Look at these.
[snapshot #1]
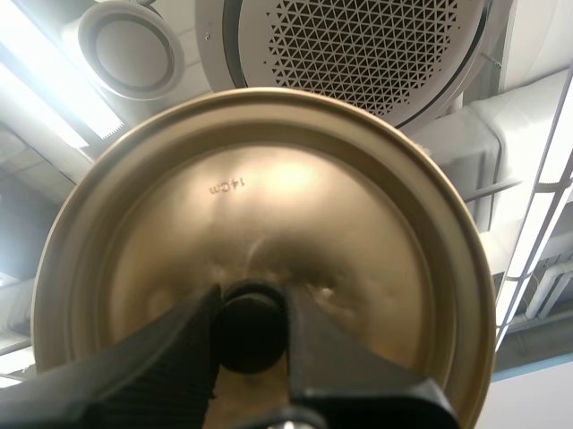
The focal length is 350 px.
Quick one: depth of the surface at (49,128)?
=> Around 96.8 centimetres.
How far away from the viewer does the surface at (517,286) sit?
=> 300.2 centimetres from the camera.
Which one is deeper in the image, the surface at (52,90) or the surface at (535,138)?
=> The surface at (535,138), by depth.
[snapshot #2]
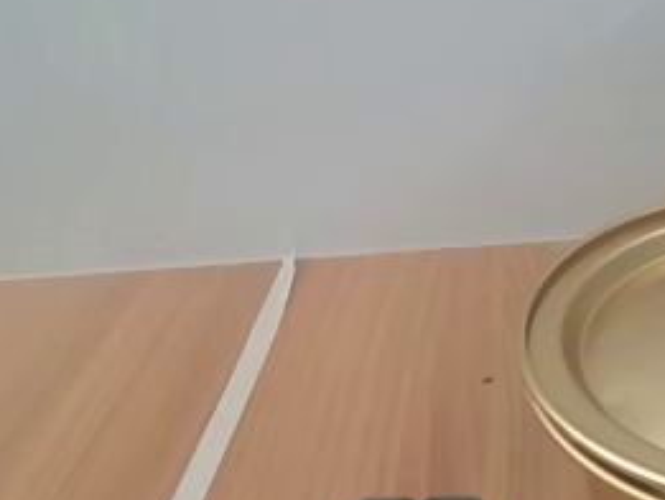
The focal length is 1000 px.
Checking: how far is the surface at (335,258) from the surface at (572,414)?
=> My estimate is 28.0 centimetres.
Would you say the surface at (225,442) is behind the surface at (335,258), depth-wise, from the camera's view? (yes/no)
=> No
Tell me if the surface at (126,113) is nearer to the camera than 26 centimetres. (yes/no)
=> No
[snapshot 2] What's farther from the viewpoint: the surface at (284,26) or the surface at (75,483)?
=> The surface at (284,26) sits farther back.
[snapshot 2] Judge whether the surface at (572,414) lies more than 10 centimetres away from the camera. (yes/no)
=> Yes
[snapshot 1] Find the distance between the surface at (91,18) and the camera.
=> 89.6 centimetres, roughly.
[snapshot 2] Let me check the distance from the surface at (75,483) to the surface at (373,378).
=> Best guess: 11.9 centimetres.
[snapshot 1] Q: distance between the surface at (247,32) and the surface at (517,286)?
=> I'd say 313.5 centimetres.
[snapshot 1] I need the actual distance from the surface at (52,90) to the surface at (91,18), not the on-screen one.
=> It's about 21.5 centimetres.
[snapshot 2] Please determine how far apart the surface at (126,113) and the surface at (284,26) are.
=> My estimate is 9.1 centimetres.
